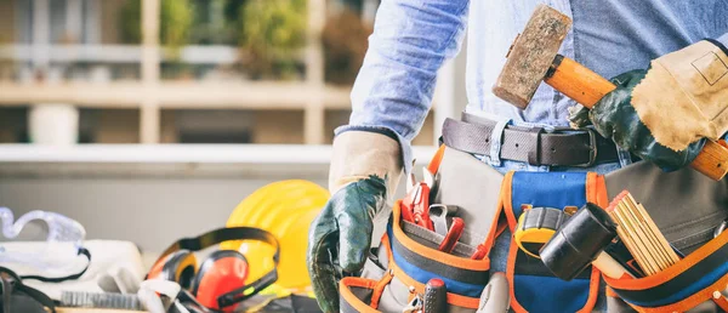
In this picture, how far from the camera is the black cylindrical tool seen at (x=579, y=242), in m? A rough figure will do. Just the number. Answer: 1.6
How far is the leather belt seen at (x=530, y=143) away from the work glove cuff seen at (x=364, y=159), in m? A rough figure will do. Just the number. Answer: 0.3
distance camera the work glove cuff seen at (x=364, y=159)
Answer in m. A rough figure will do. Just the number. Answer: 2.1
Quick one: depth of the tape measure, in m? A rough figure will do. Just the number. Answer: 1.7
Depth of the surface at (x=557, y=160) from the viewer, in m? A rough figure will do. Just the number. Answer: 1.8
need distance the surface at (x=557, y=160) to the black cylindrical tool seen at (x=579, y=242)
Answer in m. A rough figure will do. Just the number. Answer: 0.2
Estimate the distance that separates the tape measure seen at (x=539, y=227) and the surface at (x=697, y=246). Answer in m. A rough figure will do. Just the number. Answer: 0.2
